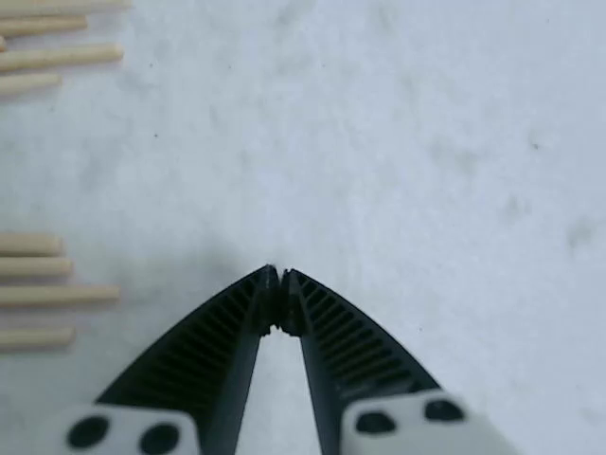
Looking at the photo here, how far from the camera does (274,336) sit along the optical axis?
0.137 m

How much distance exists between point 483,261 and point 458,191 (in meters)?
0.026

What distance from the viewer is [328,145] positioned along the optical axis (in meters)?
0.148

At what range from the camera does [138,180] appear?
0.134 meters

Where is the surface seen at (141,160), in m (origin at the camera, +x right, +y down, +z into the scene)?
(-0.049, -0.019, 0.135)

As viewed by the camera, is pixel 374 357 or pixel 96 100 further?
pixel 96 100

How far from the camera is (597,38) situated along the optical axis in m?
0.178

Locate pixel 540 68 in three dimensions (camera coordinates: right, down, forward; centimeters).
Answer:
(9.5, -6.0, 17.0)

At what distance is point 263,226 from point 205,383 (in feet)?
0.204

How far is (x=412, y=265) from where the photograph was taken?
0.492 ft

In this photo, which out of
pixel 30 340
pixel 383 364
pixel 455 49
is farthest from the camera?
pixel 455 49

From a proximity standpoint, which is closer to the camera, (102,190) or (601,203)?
(102,190)

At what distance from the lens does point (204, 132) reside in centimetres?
14.0

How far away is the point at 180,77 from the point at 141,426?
10.5 cm

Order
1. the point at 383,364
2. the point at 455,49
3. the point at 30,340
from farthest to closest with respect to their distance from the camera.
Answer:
the point at 455,49 > the point at 30,340 > the point at 383,364

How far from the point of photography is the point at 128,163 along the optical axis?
134mm

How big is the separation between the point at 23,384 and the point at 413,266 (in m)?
0.125

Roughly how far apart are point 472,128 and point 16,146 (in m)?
0.152

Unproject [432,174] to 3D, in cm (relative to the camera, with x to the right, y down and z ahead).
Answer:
(4.9, -1.7, 15.5)

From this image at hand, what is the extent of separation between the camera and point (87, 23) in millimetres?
135

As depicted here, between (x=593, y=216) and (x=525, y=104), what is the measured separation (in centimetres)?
5.1

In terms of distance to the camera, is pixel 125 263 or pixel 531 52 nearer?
pixel 125 263

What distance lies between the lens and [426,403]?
7.8 cm
